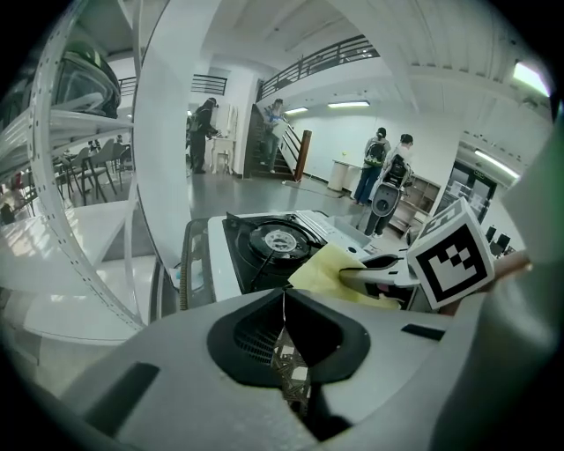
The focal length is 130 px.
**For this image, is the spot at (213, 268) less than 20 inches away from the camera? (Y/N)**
Y.

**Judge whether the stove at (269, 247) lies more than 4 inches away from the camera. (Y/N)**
Y.

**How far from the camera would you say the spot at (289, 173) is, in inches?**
133.4 inches.

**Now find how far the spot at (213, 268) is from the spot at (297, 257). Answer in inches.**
5.7 inches.

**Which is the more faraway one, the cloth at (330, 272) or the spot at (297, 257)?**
The spot at (297, 257).

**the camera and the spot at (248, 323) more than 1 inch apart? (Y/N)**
Y.

